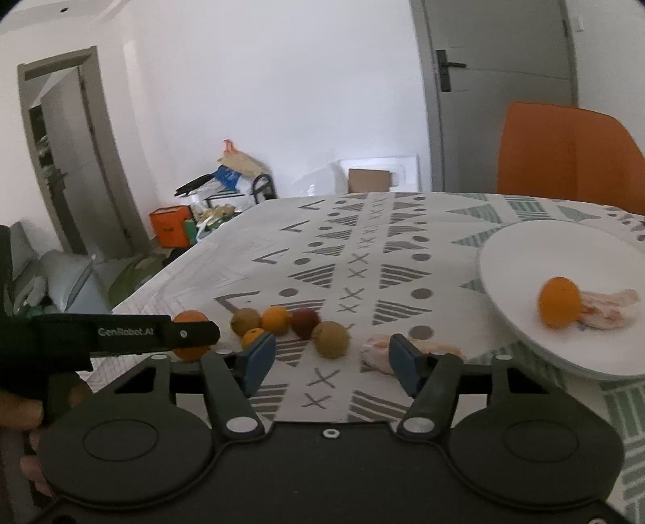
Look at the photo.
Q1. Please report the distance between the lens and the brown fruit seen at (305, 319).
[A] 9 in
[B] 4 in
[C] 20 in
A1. [A] 9 in

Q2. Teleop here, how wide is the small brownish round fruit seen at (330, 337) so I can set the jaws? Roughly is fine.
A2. 1 in

